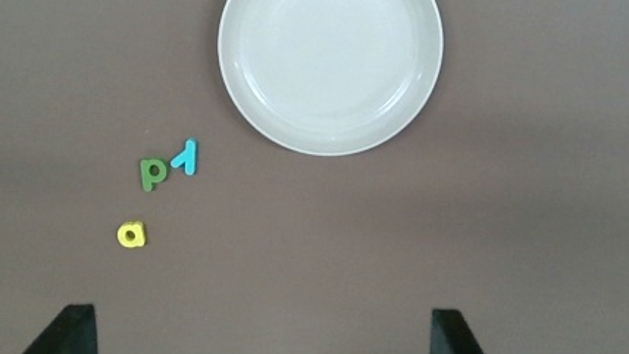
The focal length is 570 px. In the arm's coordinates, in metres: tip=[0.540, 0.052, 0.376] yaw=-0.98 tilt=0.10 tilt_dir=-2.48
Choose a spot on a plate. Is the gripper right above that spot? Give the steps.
Plate: pixel (329, 34)
Going straight down, the gripper lands at: (287, 93)
Error right in the picture ≈ 0.039 m
Error up in the picture ≈ 0.055 m
Picture right, in the arm's axes = (cos(yaw), sin(yaw)) = (cos(-0.98), sin(-0.98)) = (0.557, -0.830)
Picture up, in the arm's axes = (-sin(yaw), cos(yaw)) = (0.830, 0.557)
Move = error right × picture right + error up × picture up = 0.039 × (0.557, -0.830) + 0.055 × (0.830, 0.557) = (0.067, -0.002) m
New position = tip + move = (0.540, 0.052) + (0.067, -0.002) = (0.607, 0.050) m
Distance to move = √(0.067² + (-0.002)²) = 0.067 m
Lined up (within 0.02 m)? 0.067 ≥ 0.02, so no
